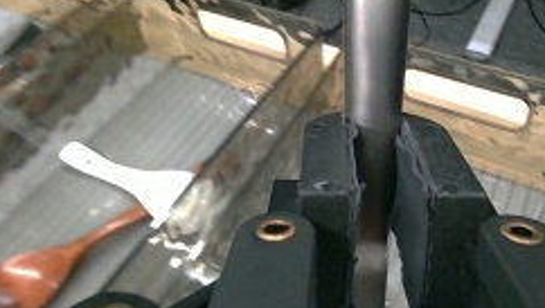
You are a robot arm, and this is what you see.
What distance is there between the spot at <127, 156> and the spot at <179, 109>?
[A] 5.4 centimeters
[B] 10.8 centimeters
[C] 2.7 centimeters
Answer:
A
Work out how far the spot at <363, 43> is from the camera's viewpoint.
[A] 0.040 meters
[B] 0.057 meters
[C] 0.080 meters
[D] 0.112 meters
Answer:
C
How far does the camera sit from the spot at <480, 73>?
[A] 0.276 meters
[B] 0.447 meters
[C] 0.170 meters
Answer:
A
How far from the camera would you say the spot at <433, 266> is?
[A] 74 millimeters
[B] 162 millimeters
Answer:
A
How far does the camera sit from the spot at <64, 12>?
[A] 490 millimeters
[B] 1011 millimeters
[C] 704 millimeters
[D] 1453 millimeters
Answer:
A
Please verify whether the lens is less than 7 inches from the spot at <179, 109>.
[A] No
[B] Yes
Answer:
A
